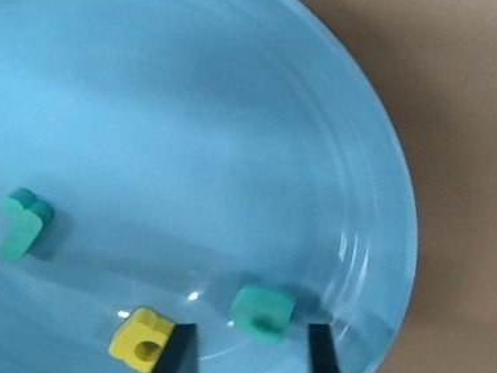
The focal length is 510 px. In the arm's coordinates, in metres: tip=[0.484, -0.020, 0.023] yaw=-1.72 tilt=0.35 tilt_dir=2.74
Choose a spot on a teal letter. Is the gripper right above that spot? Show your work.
Teal letter: pixel (261, 310)
Going straight down, the gripper lands at: (258, 310)
Gap right in the picture ≈ 0.001 m
Gap up in the picture ≈ 0.000 m
Picture right, in the arm's axes = (cos(yaw), sin(yaw)) = (cos(-1.72), sin(-1.72)) = (-0.149, -0.989)
Picture up, in the arm's axes = (-sin(yaw), cos(yaw)) = (0.989, -0.149)
Move = gap right × picture right + gap up × picture up = 0.001 × (-0.149, -0.989) + 0.000 × (0.989, -0.149) = (0.000, -0.001) m
Goal = tip + move = (0.484, -0.020) + (0.000, -0.001) = (0.484, -0.021) m
Distance to move = √(0.000² + (-0.001)²) = 0.001 m
Lined up (within 0.02 m)? 0.001 < 0.02, so yes
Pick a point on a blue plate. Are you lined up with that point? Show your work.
Blue plate: pixel (292, 75)
Going straight down, the gripper lands at: (258, 310)
Gap right in the picture ≈ 0.013 m
Gap up in the picture ≈ 0.084 m
Picture right, in the arm's axes = (cos(yaw), sin(yaw)) = (cos(-1.72), sin(-1.72)) = (-0.149, -0.989)
Picture up, in the arm's axes = (-sin(yaw), cos(yaw)) = (0.989, -0.149)
Move = gap right × picture right + gap up × picture up = 0.013 × (-0.149, -0.989) + 0.084 × (0.989, -0.149) = (0.081, -0.025) m
Goal = tip + move = (0.484, -0.020) + (0.081, -0.025) = (0.565, -0.045) m
Distance to move = √(0.081² + (-0.025)²) = 0.085 m
Lined up (within 0.02 m)? 0.085 ≥ 0.02, so no
